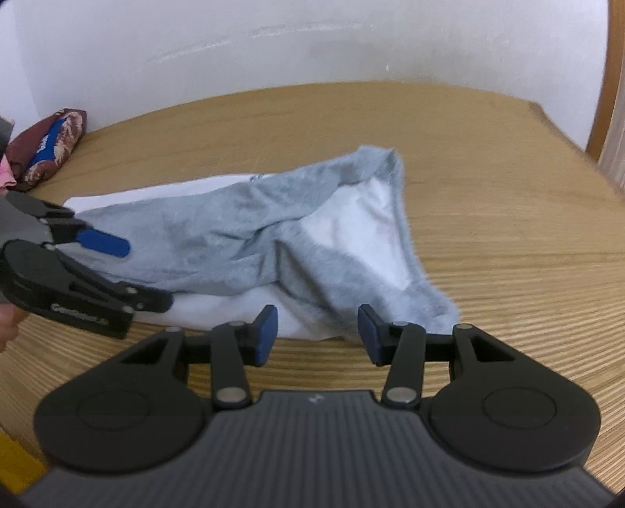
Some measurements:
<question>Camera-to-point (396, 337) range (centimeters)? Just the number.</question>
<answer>10.5</answer>
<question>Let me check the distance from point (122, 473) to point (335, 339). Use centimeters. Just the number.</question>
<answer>15.6</answer>
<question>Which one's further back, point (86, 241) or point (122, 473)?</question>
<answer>point (86, 241)</answer>
